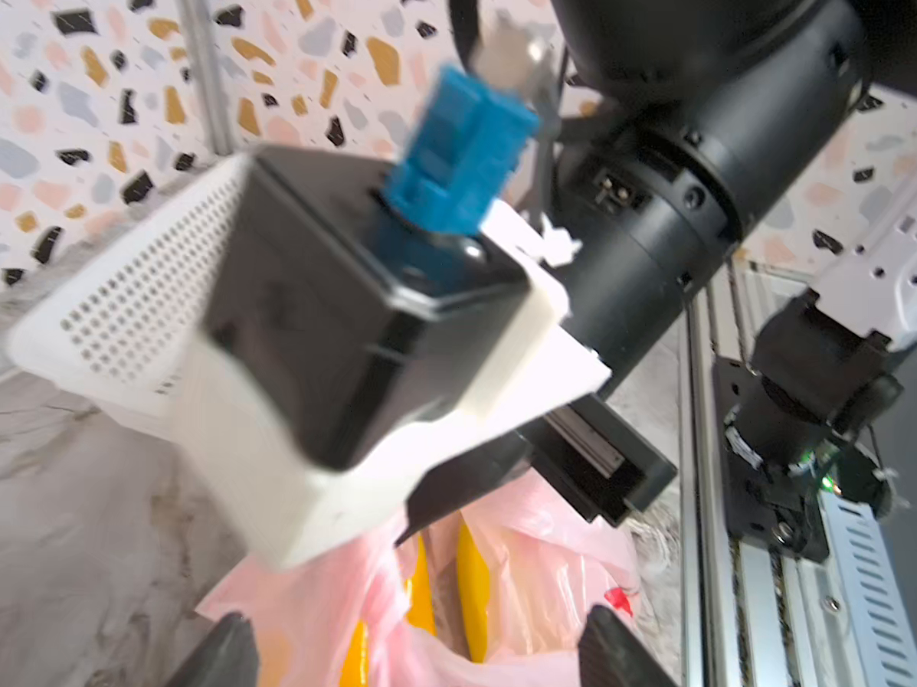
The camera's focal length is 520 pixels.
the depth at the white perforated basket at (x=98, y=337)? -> 16.7 inches
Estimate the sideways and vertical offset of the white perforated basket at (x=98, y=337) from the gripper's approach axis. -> left by 10.4 inches, then down by 3.9 inches
